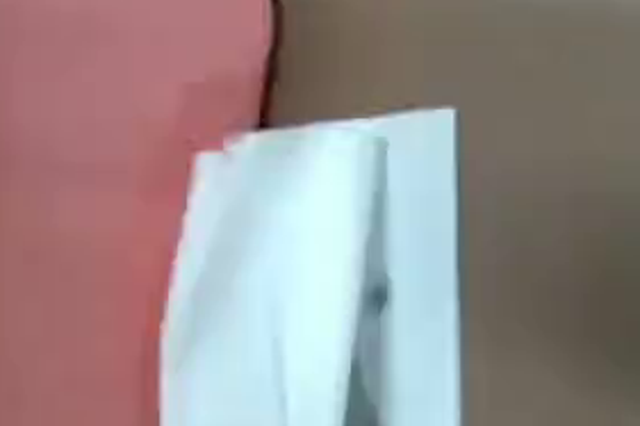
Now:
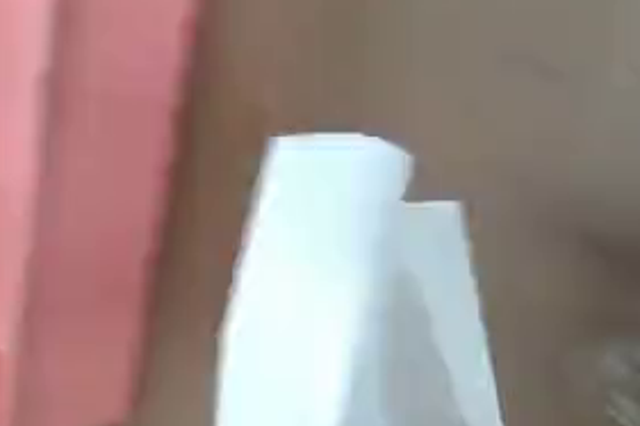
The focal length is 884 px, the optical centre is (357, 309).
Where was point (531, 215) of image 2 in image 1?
out of view
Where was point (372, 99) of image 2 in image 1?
out of view
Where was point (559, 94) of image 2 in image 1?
out of view
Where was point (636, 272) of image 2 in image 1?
out of view
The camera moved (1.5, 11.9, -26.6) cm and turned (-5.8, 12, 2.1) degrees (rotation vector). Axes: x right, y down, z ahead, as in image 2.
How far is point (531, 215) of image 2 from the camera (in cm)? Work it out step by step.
In image 1: out of view, so can't triangulate
Depth ~ 37.8 cm
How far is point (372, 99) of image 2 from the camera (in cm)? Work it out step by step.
In image 1: out of view, so can't triangulate
Depth ~ 40.8 cm
